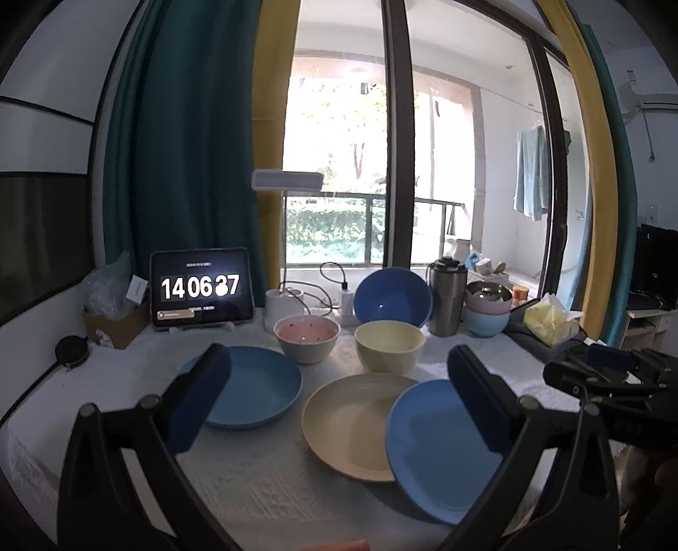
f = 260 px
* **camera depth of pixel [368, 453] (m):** 0.25
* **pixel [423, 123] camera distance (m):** 1.95
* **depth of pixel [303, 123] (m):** 1.49
